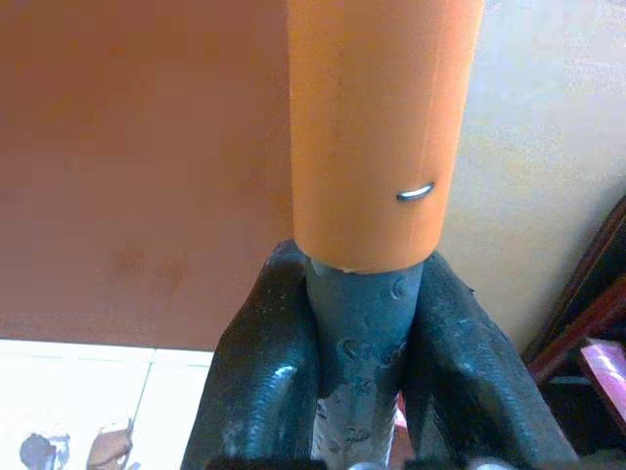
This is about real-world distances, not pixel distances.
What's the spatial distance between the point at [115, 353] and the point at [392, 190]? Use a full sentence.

Measured in 3D, the distance from the point at [115, 353] to the point at [392, 190] is 96.5 cm.

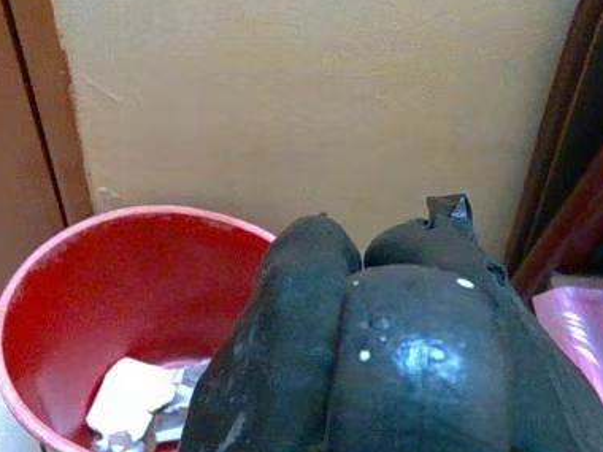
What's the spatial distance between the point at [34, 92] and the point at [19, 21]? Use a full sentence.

Measured in 3D, the distance from the point at [34, 92] to the point at [19, 21] is 8.2 cm.

